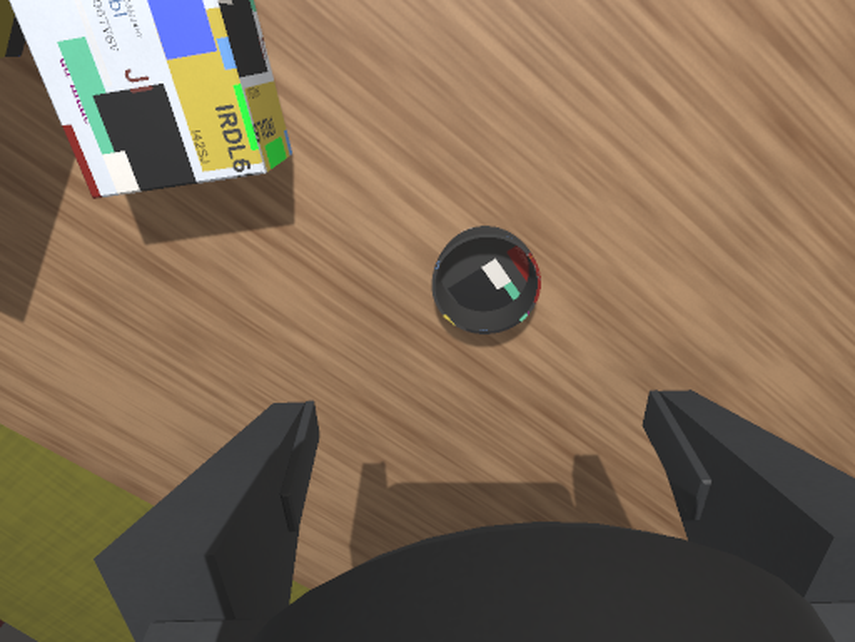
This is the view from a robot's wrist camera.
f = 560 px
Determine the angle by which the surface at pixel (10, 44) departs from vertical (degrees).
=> 0
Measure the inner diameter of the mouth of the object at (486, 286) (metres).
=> 0.036
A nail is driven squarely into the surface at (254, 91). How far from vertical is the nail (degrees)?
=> 90
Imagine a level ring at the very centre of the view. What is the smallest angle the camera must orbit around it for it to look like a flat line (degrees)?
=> 63
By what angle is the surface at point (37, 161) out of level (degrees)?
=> 0
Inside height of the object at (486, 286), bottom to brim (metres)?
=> 0.014
